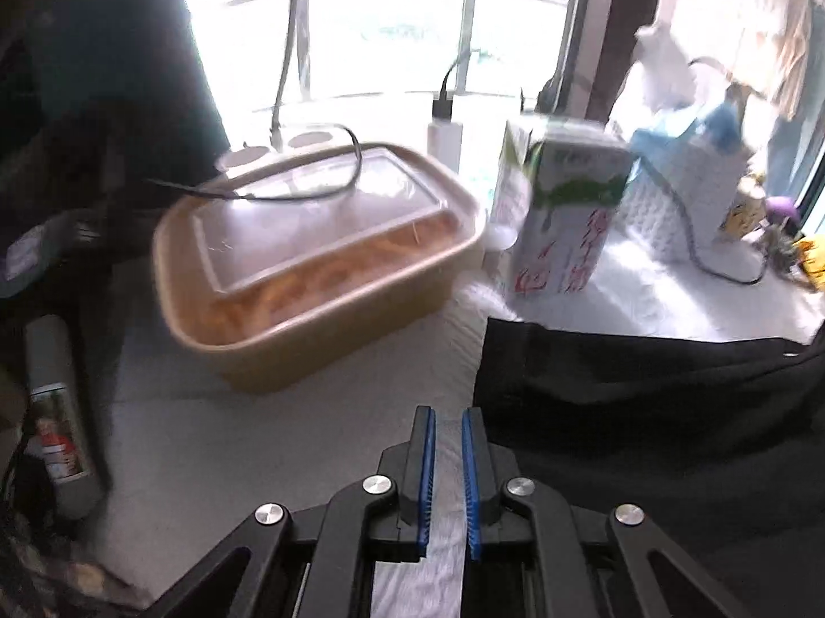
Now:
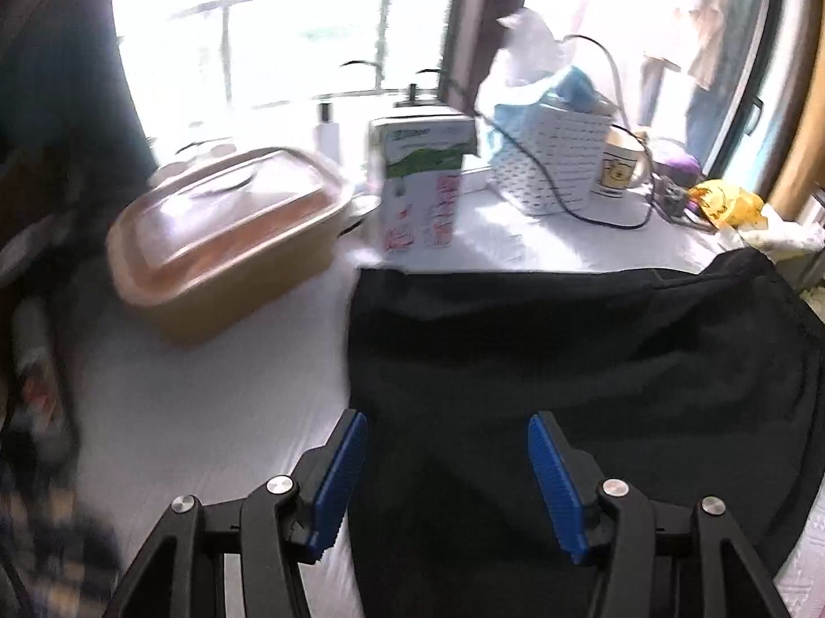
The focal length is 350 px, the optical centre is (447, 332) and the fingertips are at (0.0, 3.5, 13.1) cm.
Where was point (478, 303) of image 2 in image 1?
[631, 381]
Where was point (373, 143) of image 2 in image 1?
[513, 160]
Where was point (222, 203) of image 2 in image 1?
[312, 213]
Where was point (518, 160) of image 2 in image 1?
[653, 196]
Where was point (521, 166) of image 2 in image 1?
[656, 203]
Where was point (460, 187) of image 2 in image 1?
[608, 226]
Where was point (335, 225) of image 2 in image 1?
[466, 261]
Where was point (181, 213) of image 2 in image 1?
[252, 220]
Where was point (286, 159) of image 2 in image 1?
[396, 163]
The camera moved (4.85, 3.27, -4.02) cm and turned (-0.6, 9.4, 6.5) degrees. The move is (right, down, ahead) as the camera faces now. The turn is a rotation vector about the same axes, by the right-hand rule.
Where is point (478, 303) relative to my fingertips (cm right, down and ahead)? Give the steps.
Same point in image 1: (631, 381)
Lens distortion: too large to triangulate
Depth ~ 21.8 cm
Right of the camera = (x - centre x) * depth / focal length = (478 - 447) * 21.8 / 350 = 1.9 cm
Down from the camera = (y - centre y) * depth / focal length = (303 - 332) * 21.8 / 350 = -1.8 cm
Offset = (right, down, depth) - fingertips = (1.9, -1.8, 21.8) - (0.0, 3.5, 13.1) = (1.9, -5.3, 8.7) cm
Is that point where the fingertips would close? no
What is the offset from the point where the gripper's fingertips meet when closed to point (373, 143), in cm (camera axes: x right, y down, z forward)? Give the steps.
Same point in image 1: (513, 160)
Lens distortion: too large to triangulate
Depth ~ 19.6 cm
Right of the camera ~ -4.8 cm
Down from the camera ~ -12.0 cm
Offset = (right, down, depth) - fingertips = (-4.8, -12.0, 19.6) - (0.0, 3.5, 13.1) = (-4.8, -15.5, 6.5) cm
Is that point where the fingertips would close? no
